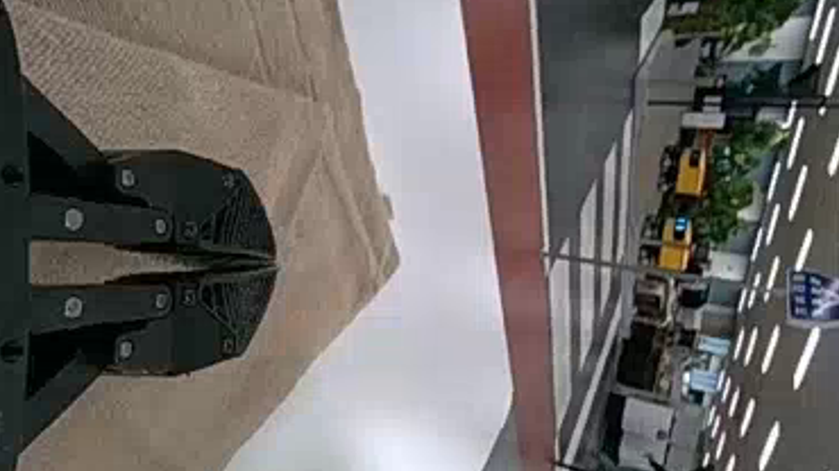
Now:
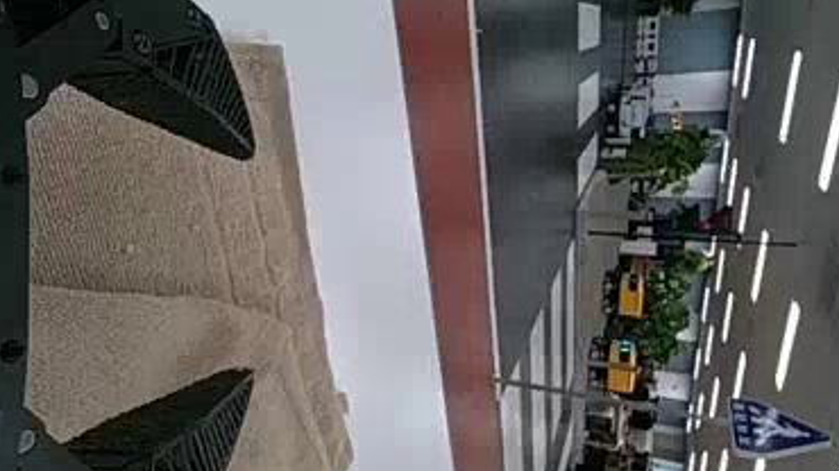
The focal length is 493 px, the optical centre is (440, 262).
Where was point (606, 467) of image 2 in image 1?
[653, 342]
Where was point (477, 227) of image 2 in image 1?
[527, 94]
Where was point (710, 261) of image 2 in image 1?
[786, 133]
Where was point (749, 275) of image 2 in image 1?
[829, 147]
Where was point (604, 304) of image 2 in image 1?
[660, 182]
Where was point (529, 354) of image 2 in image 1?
[579, 228]
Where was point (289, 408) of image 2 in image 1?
[333, 196]
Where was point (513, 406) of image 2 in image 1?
[562, 281]
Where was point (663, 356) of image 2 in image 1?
[720, 235]
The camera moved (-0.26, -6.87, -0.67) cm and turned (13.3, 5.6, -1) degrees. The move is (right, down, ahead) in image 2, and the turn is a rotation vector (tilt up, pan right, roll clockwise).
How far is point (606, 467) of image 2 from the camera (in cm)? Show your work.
Match in image 1: (653, 342)
Lens distortion: small
With the camera's turn undone = (653, 342) rotated by (-13.3, -5.6, 1) degrees = (608, 464)
Parallax in y = 464 − 467 = -3 px, too small to triangulate
Depth ≈ 798.0 cm
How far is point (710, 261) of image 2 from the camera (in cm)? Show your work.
Match in image 1: (786, 133)
Lens distortion: small
With the camera's turn undone = (786, 133) rotated by (-13.3, -5.6, 1) degrees = (711, 259)
Parallax in y = 259 − 261 = -2 px, too small to triangulate
Depth ≈ 1225.2 cm
